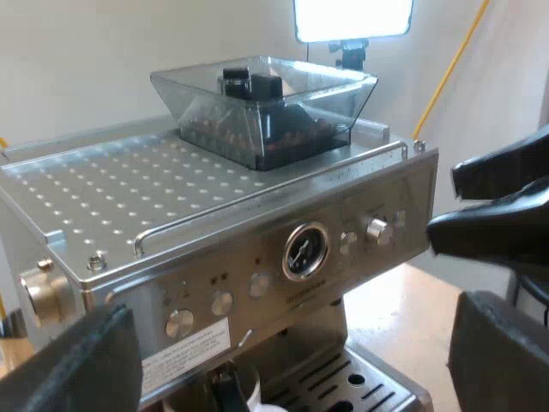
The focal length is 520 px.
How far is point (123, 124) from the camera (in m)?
0.521
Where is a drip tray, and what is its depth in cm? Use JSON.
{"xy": [340, 381], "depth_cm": 56.1}
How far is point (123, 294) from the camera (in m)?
0.278
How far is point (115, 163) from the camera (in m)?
0.422
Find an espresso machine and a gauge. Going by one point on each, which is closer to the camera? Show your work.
Espresso machine: at (229, 221), depth ≈ 32.1 cm
Gauge: at (307, 245), depth ≈ 36.8 cm
Compare the depths: 32.1 < 36.8
Closer: espresso machine
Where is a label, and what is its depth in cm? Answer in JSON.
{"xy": [208, 342], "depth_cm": 33.1}
